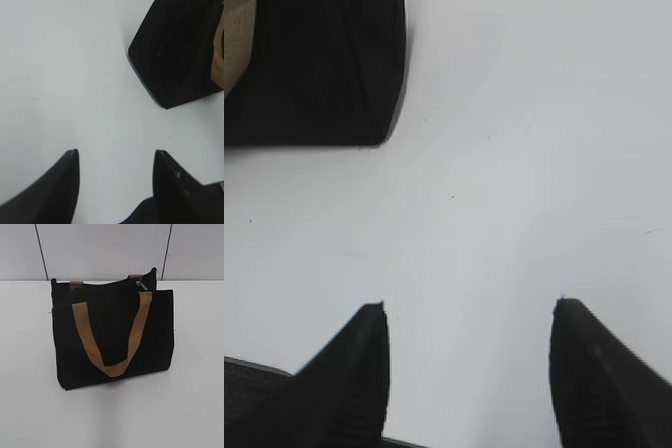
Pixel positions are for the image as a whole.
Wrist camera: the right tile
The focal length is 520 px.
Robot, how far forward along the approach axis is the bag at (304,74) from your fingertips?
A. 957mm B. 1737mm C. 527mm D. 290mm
D
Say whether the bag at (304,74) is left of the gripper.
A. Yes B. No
A
